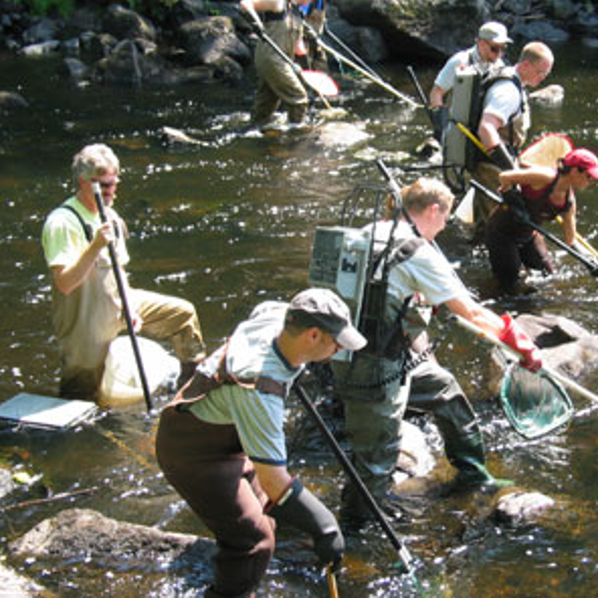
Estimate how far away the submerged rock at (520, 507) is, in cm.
553.9
